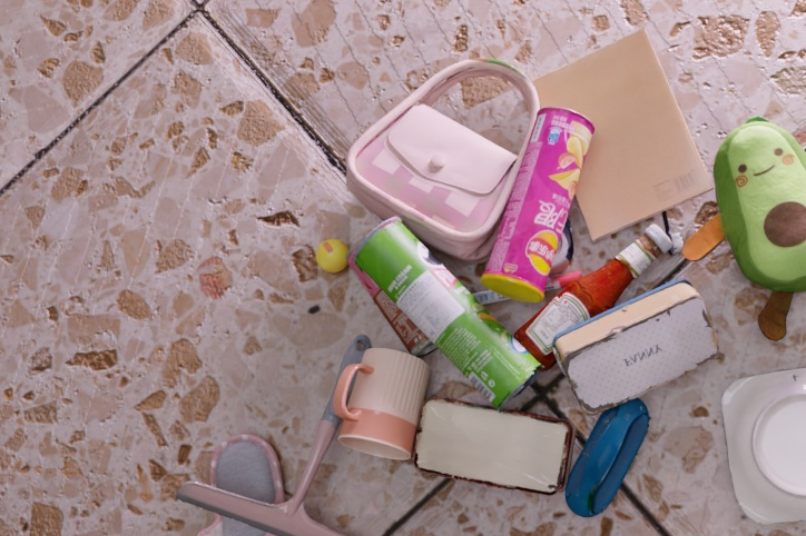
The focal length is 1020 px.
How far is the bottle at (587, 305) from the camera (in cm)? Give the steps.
Opposite edges: (528, 352), (661, 227)
Physical span parallel to the image plane ≈ 20.4 cm
Span in pixels = √((661 − 528)² + (352 − 227)²) = 183 px
Depth = focal length × physical span ÷ span in pixels = 1020 × 20.4 ÷ 183 = 113.7 cm
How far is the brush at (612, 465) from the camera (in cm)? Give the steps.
Opposite edges: (637, 399), (578, 515)
Physical span parallel to the image plane ≈ 14.2 cm
Span in pixels = √((637 − 578)² + (515 − 399)²) = 130 px
Depth = focal length × physical span ÷ span in pixels = 1020 × 14.2 ÷ 130 = 111.4 cm
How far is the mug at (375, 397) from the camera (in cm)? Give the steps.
Opposite edges: (390, 348), (366, 454)
Physical span parallel to the image plane ≈ 12.0 cm
Span in pixels = √((390 − 366)² + (454 − 348)²) = 109 px
Depth = focal length × physical span ÷ span in pixels = 1020 × 12.0 ÷ 109 = 112.3 cm
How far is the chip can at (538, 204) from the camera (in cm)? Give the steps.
Opposite edges: (575, 111), (510, 298)
Physical span parallel to the image plane ≈ 21.9 cm
Span in pixels = √((575 − 510)² + (298 − 111)²) = 198 px
Depth = focal length × physical span ÷ span in pixels = 1020 × 21.9 ÷ 198 = 112.8 cm
